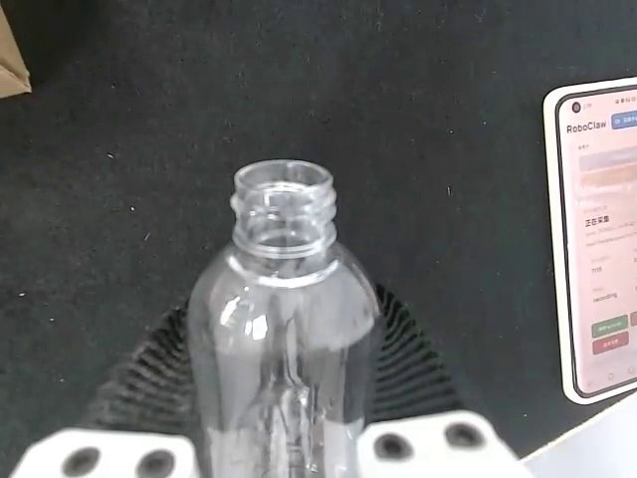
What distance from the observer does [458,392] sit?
8.8 centimetres

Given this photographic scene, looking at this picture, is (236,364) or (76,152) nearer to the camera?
(236,364)

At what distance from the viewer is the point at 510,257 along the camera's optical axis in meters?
0.222

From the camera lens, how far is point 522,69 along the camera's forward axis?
21.0 centimetres

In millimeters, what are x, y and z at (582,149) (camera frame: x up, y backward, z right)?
(40, -220, 131)

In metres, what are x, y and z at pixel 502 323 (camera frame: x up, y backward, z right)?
(-0.045, -0.226, 0.094)

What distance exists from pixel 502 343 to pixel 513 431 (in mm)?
51

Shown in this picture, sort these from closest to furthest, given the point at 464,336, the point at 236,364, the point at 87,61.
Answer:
1. the point at 236,364
2. the point at 87,61
3. the point at 464,336

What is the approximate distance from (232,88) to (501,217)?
13.8 cm

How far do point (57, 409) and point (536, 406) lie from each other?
22.9 centimetres

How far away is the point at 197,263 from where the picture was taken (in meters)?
0.188

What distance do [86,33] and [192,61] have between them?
3.9 centimetres

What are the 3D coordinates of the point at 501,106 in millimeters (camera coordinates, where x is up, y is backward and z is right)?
(58, -210, 87)

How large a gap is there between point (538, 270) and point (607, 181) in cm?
5.6

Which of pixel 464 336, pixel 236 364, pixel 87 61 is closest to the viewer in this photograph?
pixel 236 364

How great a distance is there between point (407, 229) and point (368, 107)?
0.189 ft

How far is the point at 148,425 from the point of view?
0.084 metres

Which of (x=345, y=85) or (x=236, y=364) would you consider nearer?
(x=236, y=364)

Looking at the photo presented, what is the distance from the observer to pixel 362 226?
0.202 m

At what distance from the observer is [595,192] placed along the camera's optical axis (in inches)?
8.87

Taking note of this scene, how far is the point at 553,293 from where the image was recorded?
23.0 cm

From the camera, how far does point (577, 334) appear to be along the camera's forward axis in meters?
0.235

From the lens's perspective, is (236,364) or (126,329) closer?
(236,364)
